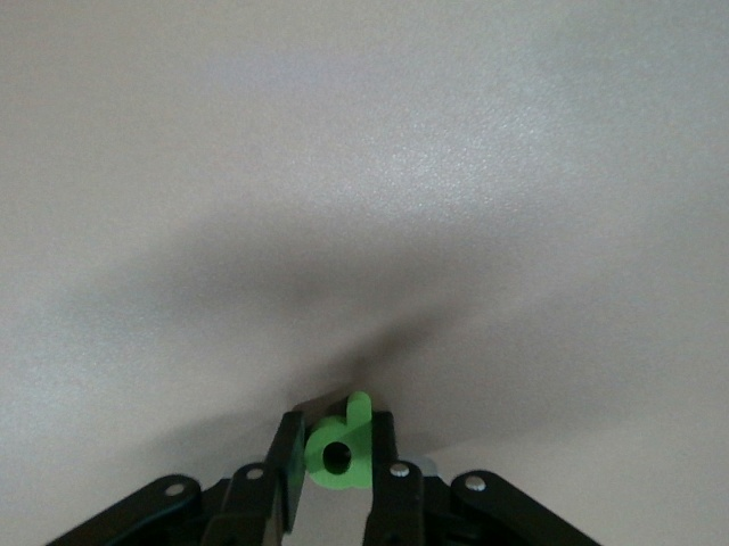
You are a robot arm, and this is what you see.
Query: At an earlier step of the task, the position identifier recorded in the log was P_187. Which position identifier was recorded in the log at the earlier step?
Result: P_187
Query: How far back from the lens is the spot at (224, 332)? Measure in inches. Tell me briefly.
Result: Around 6.1 inches.
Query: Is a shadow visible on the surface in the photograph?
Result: Yes, it is.
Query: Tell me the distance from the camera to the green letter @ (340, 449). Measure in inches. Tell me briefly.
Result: 6.2 inches or so.
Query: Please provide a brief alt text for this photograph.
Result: A black two-fingered gripper holds a green piece with a round hole against a plain, pale background surface.
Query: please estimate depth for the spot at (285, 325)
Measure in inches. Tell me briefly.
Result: About 6.0 inches from the camera.
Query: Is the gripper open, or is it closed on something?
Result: The gripper is closed on a green object.
